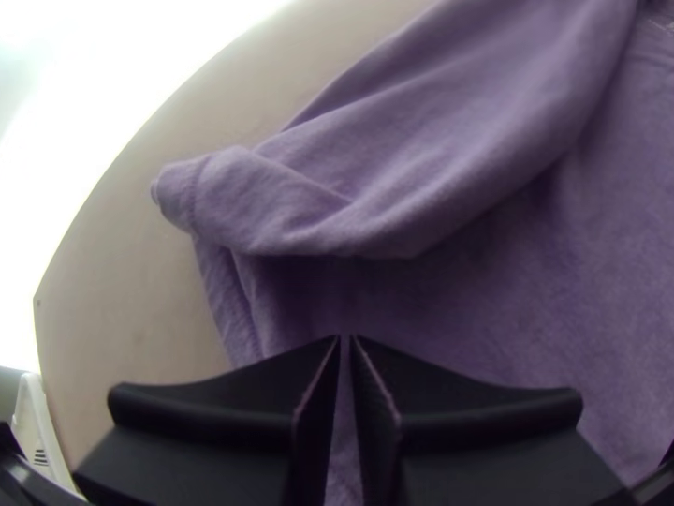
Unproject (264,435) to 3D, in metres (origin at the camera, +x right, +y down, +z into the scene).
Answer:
(-0.010, 0.025, 0.038)

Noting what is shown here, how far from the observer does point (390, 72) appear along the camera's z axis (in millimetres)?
148

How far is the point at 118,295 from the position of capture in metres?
0.183

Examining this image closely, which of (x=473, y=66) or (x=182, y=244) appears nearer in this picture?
(x=473, y=66)

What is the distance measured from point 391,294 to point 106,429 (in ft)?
0.690

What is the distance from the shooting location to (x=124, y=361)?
16.3 centimetres

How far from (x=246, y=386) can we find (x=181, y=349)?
11.7 centimetres

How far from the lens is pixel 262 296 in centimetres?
13.0

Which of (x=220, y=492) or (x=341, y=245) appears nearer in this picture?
(x=220, y=492)

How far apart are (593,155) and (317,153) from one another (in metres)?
0.127

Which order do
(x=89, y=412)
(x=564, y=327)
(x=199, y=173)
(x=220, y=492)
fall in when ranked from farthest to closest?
(x=89, y=412) > (x=199, y=173) > (x=564, y=327) > (x=220, y=492)

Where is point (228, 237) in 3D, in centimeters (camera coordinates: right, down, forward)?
(-4.2, -0.6, 12.1)

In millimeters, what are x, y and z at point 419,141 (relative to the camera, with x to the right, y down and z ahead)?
(34, -47, 126)

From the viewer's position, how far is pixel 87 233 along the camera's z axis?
0.746 feet

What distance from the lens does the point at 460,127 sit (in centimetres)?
12.1

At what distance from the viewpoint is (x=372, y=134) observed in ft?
0.442

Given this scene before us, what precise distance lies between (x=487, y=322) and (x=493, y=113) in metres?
0.087

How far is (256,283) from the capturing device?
0.432 feet

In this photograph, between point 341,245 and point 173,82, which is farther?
point 173,82

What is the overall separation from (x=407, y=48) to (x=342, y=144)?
0.237ft

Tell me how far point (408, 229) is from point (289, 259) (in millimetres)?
53

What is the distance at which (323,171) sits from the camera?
0.135m

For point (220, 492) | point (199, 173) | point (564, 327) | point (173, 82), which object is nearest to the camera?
point (220, 492)
